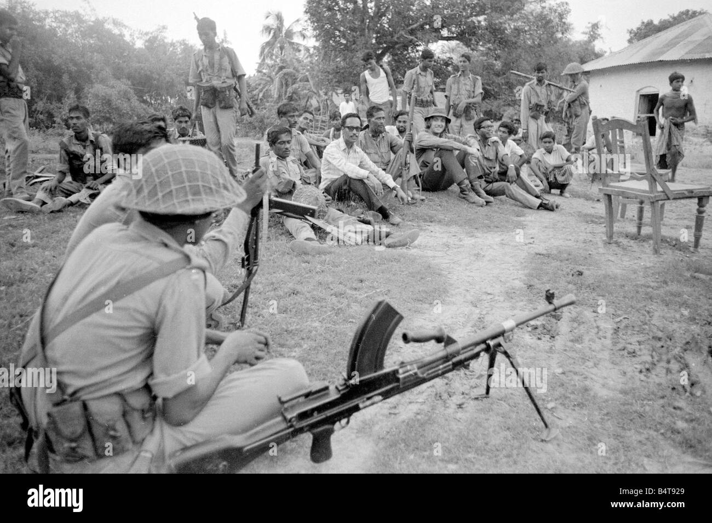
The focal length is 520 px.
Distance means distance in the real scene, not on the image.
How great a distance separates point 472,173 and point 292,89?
17.8 ft

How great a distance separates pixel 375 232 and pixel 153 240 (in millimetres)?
4640

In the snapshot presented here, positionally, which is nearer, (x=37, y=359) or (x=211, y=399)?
(x=37, y=359)

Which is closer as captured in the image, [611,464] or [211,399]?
[211,399]

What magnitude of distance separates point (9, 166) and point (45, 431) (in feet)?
22.5

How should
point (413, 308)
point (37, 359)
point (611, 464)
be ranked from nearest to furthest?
point (37, 359)
point (611, 464)
point (413, 308)

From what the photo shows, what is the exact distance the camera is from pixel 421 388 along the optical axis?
3393 mm

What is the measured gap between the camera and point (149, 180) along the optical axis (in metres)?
1.88

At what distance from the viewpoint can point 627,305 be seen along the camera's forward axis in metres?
4.60

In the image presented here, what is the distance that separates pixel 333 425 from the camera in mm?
2275

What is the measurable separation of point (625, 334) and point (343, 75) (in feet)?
69.5

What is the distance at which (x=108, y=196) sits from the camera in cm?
295

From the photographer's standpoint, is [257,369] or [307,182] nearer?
[257,369]

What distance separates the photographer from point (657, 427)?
3041 millimetres

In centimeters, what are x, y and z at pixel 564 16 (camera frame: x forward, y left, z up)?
(2817, -1128, 1324)

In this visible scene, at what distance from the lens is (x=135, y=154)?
3.45 meters

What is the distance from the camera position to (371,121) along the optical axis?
861 cm

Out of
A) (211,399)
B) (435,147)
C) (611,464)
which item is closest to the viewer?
(211,399)

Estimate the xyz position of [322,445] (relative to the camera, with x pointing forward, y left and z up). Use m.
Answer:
(2.29, 0.15, -0.81)

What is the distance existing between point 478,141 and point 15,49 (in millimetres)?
7282

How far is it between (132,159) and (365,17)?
72.4 ft

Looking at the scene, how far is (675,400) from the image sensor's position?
3.35 metres

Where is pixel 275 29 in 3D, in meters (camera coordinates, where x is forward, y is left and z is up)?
(34.38, 5.29, 15.28)
